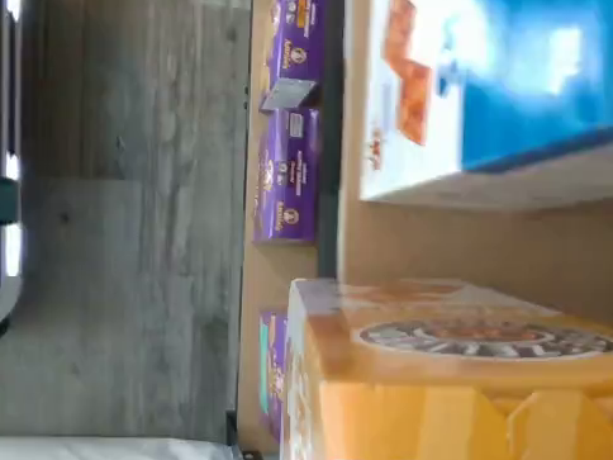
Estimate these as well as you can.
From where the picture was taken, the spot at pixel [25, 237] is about 40.1 inches away.
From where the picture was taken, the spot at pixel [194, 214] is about 41.4 inches away.
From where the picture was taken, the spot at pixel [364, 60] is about 13.9 inches away.
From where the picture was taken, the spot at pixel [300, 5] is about 31.8 inches away.
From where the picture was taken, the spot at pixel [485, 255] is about 14.1 inches away.
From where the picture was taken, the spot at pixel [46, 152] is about 40.4 inches away.
